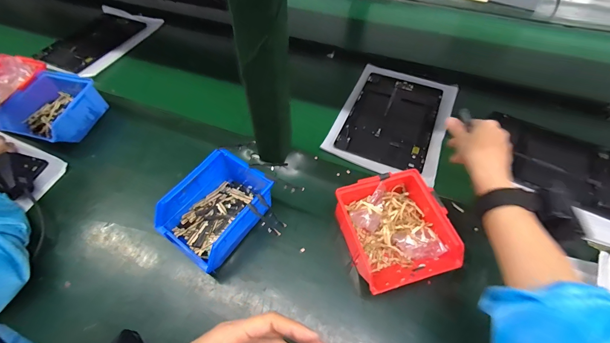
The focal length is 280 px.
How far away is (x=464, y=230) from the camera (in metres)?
0.416

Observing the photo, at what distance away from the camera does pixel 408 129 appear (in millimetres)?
529

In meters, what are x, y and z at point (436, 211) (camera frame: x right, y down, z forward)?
(0.168, 0.052, 0.366)

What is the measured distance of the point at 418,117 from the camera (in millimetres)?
545

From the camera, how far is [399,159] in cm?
49.4

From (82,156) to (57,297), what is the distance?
9.84 inches

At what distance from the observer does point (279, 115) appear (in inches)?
15.99

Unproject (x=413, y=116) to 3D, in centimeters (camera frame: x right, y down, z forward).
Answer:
(20.8, -10.5, 54.8)

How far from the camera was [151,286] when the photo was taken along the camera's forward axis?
371 mm

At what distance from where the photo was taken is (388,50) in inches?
40.15

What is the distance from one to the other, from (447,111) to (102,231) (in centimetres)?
62.9

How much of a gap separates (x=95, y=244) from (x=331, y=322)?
1.151 feet

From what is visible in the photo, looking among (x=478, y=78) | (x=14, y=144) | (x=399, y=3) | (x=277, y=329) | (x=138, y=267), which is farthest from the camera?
(x=399, y=3)

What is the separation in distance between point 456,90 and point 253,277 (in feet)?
1.755

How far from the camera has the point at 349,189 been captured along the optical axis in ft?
1.231

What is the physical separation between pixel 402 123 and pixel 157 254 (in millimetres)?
468

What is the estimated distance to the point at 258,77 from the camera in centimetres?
34.0

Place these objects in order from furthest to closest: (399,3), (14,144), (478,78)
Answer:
(399,3) > (478,78) > (14,144)

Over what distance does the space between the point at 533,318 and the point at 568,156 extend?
0.408 meters

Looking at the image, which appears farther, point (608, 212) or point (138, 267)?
point (608, 212)

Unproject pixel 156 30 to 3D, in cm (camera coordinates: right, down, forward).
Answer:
(-39.6, -37.5, 73.4)

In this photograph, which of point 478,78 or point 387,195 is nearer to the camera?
point 387,195
